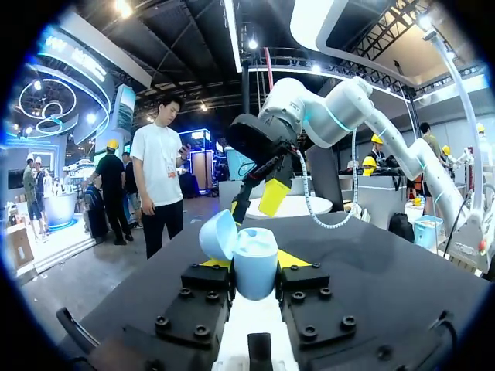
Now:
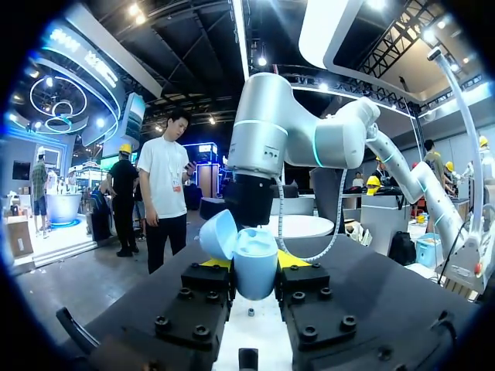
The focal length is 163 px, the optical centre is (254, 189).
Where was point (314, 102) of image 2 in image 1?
[307, 84]
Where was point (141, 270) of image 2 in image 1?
[141, 261]
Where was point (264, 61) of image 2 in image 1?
[254, 44]
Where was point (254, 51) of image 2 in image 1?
[244, 35]
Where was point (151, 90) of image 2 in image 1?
[141, 81]
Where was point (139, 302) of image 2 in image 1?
[136, 291]
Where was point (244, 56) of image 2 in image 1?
[235, 40]
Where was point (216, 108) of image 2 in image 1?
[208, 95]
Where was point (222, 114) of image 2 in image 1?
[214, 100]
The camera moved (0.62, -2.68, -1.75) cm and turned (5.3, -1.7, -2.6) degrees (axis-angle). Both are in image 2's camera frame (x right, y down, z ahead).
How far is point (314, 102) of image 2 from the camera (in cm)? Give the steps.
Same point in image 1: (307, 84)
Lens distortion: too large to triangulate
Depth by eye ≈ 433.1 cm
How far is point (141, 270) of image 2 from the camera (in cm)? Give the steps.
Same point in image 1: (141, 261)
Lens distortion: too large to triangulate
Depth by eye ≈ 133.9 cm
